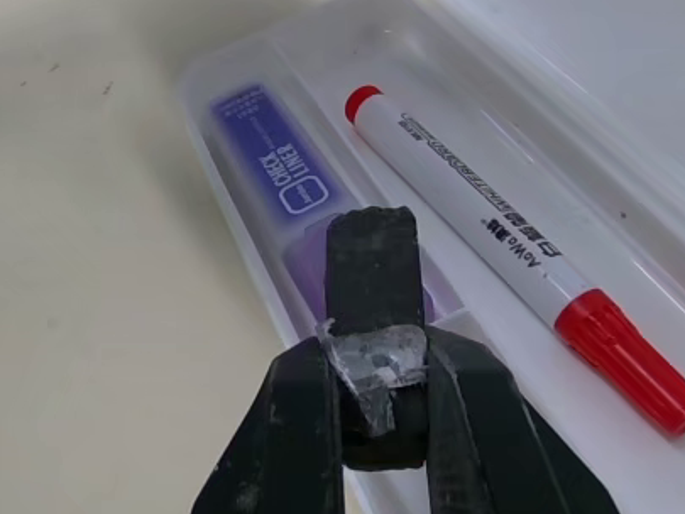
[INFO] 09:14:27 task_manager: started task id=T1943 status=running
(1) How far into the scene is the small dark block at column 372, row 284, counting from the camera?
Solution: Roughly 0.100 metres
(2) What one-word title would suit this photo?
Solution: Stationery
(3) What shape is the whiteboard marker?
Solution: A long cylinder
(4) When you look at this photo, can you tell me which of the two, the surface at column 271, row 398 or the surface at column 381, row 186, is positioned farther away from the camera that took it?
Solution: The surface at column 381, row 186
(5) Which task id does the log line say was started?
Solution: T1943
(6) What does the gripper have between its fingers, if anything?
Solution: A dark block
